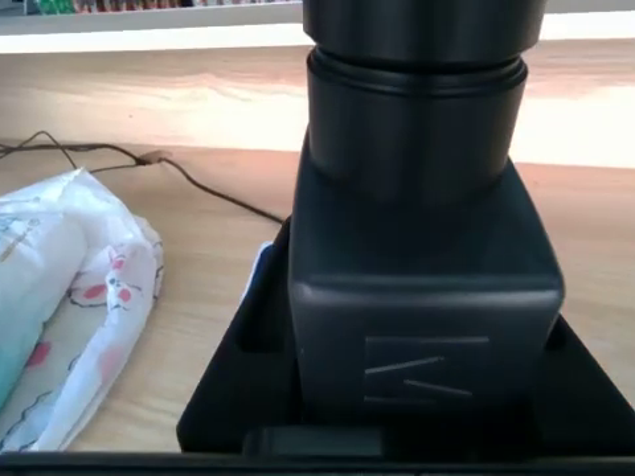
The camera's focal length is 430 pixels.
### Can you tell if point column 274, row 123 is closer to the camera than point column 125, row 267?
no

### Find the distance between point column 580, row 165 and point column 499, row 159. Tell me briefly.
Close to 489 mm.

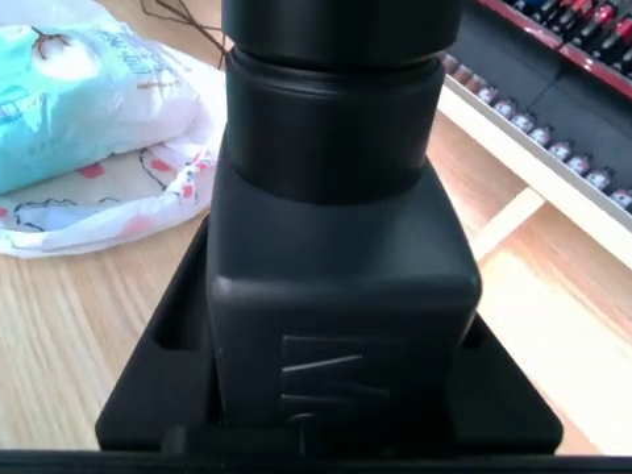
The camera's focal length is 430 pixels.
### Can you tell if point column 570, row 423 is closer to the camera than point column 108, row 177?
no

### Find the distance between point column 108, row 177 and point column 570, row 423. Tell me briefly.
Close to 515 mm.

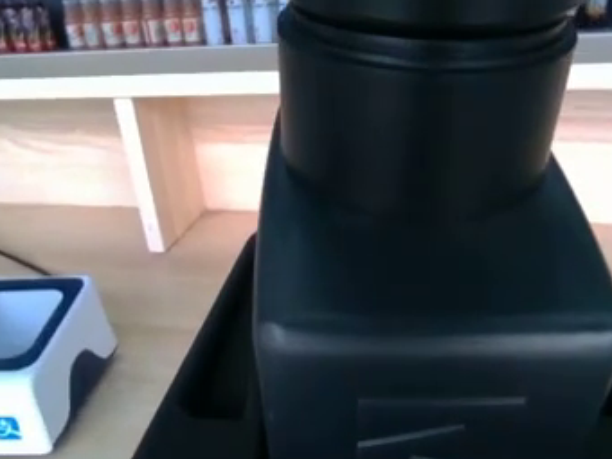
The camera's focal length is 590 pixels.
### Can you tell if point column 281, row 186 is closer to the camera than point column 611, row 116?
yes

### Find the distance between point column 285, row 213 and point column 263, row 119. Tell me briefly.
Close to 570 mm.

